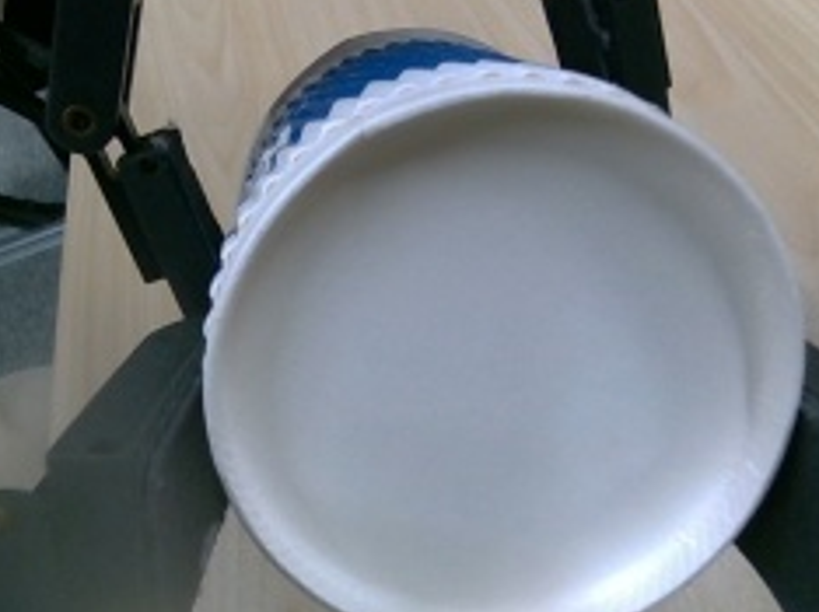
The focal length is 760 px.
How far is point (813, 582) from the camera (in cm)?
7.5
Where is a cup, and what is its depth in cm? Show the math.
Pixel: (505, 319)
Opposite edges: (220, 269), (783, 451)
Size in pixels = sqrt((783 - 220)^2 + (451 - 269)^2) = 592 px
Physical size: about 5.7 cm
Depth = focal length * physical size / size in pixels = 760 * 5.7 / 592 = 7.3 cm
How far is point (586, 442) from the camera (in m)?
0.07
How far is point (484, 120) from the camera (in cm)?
6.5
